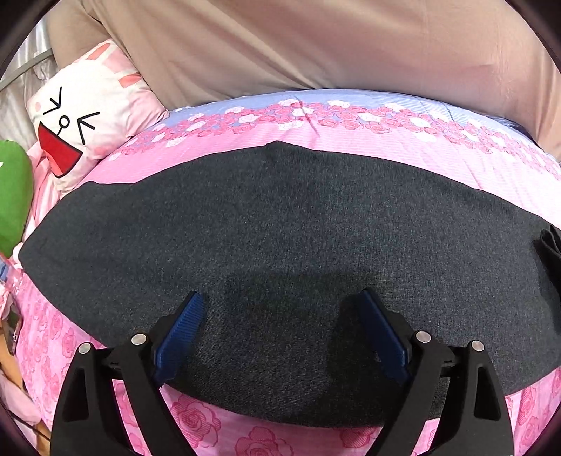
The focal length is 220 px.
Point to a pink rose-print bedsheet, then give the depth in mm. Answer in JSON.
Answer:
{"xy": [386, 147], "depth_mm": 215}

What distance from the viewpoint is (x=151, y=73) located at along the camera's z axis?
35.4 centimetres

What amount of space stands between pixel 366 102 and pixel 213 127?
0.888 ft

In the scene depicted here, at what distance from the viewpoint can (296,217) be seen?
14.2cm

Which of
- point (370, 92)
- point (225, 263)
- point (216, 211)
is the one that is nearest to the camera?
point (225, 263)

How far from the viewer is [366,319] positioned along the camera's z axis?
0.308ft

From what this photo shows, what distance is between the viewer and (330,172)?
16.4 centimetres

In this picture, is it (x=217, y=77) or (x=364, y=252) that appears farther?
(x=217, y=77)

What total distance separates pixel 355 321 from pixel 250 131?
273mm

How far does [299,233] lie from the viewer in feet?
0.44

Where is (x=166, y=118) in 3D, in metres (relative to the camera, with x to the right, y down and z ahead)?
(-0.290, -0.294, 0.431)

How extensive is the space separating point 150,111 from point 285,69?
1.142 feet

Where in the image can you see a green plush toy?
(14, 196)

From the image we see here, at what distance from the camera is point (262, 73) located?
35.8 cm

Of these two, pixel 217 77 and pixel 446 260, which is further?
pixel 217 77

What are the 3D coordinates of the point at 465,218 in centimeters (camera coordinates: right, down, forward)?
(14.3, -1.3, 12.2)

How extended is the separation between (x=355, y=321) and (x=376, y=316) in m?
0.02

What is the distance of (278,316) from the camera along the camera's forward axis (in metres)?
0.11

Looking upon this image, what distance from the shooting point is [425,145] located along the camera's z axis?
0.21 m

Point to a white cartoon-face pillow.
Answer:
[77,119]
